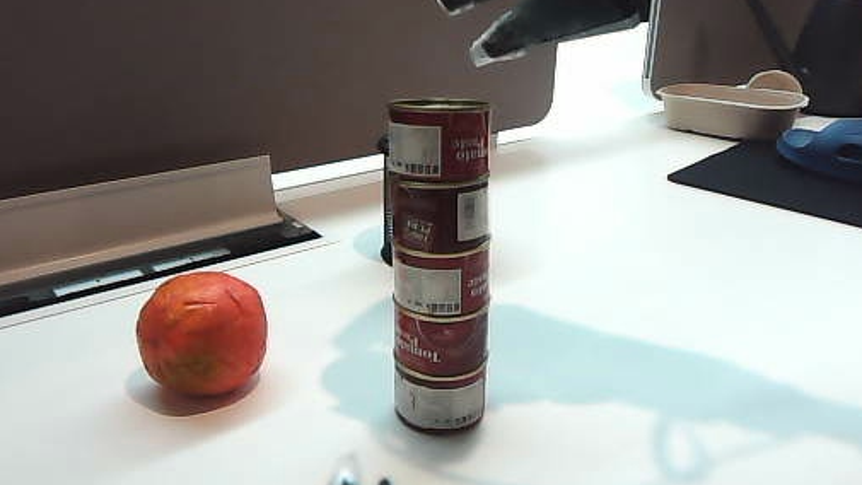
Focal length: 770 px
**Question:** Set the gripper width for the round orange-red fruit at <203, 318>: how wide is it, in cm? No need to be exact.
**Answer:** 7

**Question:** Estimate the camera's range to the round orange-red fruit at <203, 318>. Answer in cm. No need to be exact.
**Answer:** 43

